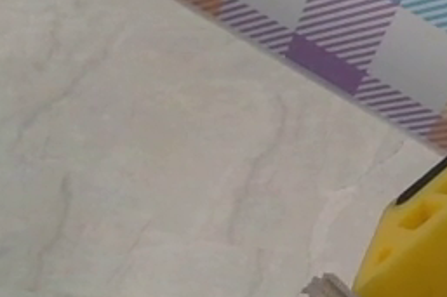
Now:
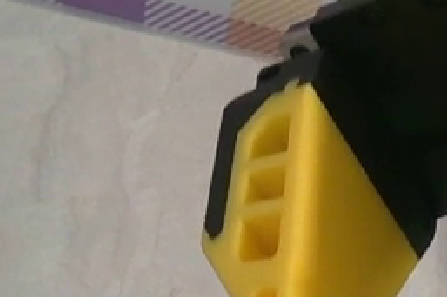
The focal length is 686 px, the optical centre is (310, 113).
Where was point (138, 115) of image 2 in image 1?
[337, 186]
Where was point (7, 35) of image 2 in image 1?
[238, 74]
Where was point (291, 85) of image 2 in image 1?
moved
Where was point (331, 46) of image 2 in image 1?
moved
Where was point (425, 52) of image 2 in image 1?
moved
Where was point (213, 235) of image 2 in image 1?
moved
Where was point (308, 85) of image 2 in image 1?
moved
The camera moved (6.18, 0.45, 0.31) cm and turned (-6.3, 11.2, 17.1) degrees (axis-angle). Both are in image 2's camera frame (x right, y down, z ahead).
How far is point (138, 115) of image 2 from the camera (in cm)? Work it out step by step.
Match in image 1: (337, 186)
Lens distortion: small
With the camera's turn undone = (337, 186) rotated by (6.3, -11.2, -17.1) degrees = (213, 120)
Disparity in x = 213 − 138 = 75 px
Pixels from centre = 213 − 310 = -97 px
Depth = (focal length × move right − pixels from centre × move ahead) ÷ disparity = (686 × 6.18 − (-97) × 0.31) ÷ 75 = (4239.48 − (-30.07)) ÷ 75 = 4269.55 ÷ 75 = 56.9 cm
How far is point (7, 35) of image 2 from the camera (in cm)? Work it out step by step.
Match in image 1: (238, 74)
Lens distortion: small
With the camera's turn undone = (238, 74) rotated by (6.3, -11.2, -17.1) degrees = (78, 40)
Disparity in x = 78 − 7 = 71 px
Pixels from centre = 78 − 310 = -232 px
Depth = (focal length × move right − pixels from centre × move ahead) ÷ disparity = (686 × 6.18 − (-232) × 0.31) ÷ 71 = (4239.48 − (-71.92)) ÷ 71 = 4311.4 ÷ 71 = 60.7 cm
